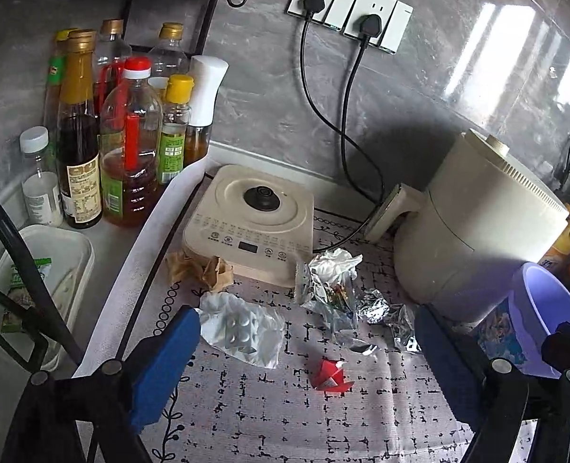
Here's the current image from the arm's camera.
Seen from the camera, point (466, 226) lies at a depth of 32.4 cm.
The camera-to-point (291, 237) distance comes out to 40.6 cm.
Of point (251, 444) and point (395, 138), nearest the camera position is point (251, 444).
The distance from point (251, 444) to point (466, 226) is 35.1 cm.
